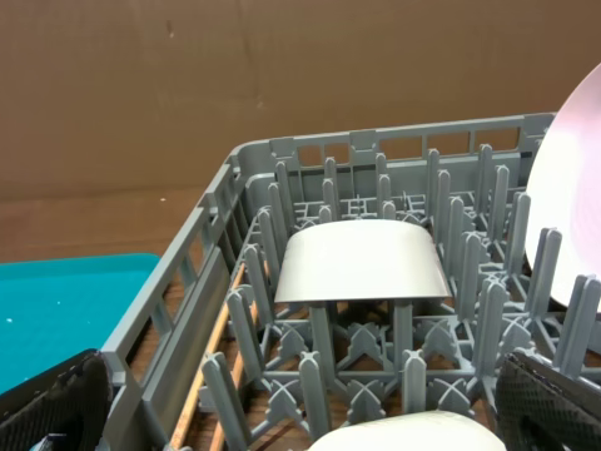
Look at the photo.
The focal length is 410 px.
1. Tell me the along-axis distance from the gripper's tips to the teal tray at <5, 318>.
264 millimetres
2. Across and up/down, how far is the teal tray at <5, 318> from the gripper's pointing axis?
Left by 307 millimetres, then down by 191 millimetres
